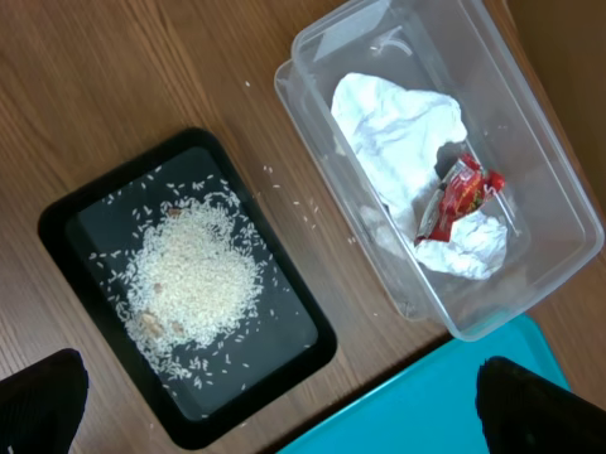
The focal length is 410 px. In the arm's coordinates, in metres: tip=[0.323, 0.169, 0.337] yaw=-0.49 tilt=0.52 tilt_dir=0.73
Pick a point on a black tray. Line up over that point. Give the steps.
Black tray: at (87, 225)
Where the gripper would land: (220, 271)
Gap right in the picture ≈ -0.133 m
Gap up in the picture ≈ 0.046 m
Picture right, in the arm's axes = (cos(yaw), sin(yaw)) = (cos(-0.49), sin(-0.49)) = (0.882, -0.471)
Picture up, in the arm's axes = (-sin(yaw), cos(yaw)) = (0.471, 0.882)
Move = gap right · picture right + gap up · picture up = -0.133 · (0.882, -0.471) + 0.046 · (0.471, 0.882) = (-0.096, 0.103) m
Goal = tip + move = (0.323, 0.169) + (-0.096, 0.103) = (0.227, 0.272) m
Length of the move = √((-0.096)² + 0.103²) = 0.141 m
Lined up to begin with (within 0.02 m)? 0.141 ≥ 0.02, so no
